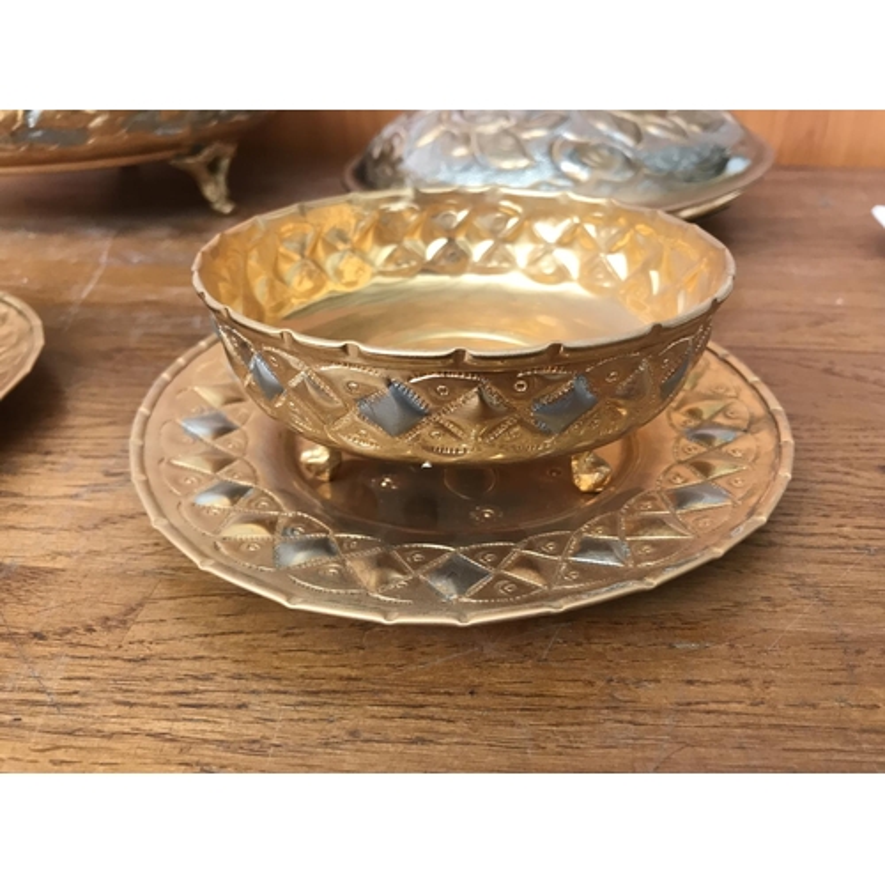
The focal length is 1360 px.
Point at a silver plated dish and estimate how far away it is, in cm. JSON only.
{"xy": [570, 153], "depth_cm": 48.9}
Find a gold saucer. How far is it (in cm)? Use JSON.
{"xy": [455, 508], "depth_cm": 35.0}
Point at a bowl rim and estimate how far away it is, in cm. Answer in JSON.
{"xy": [462, 351], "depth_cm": 30.4}
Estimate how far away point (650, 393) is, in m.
0.33
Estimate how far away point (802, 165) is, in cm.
59.7
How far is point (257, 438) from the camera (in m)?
0.38
